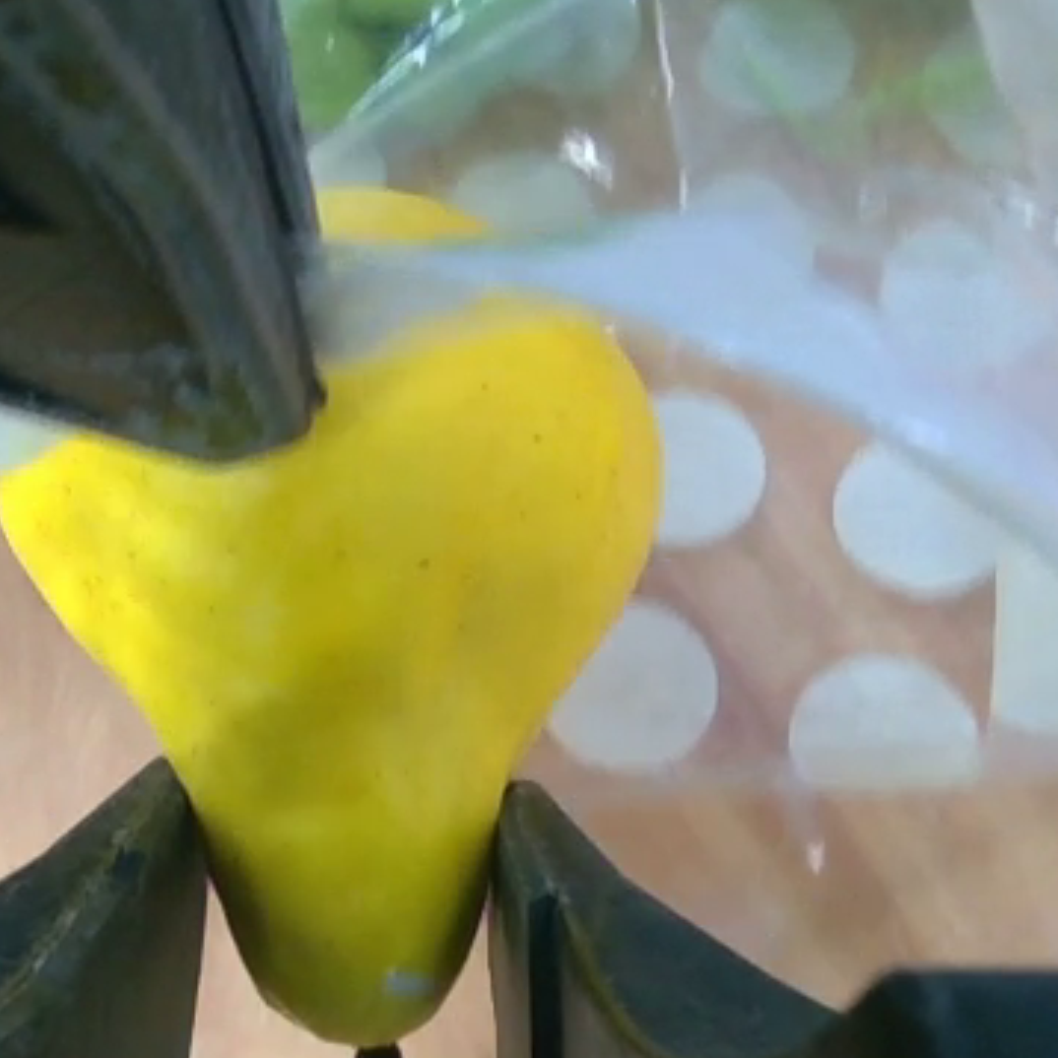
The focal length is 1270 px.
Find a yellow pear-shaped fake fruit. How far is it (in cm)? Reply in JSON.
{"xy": [344, 595], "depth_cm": 10.8}
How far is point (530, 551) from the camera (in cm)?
11.4
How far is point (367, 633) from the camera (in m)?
0.109
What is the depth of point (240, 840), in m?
0.118
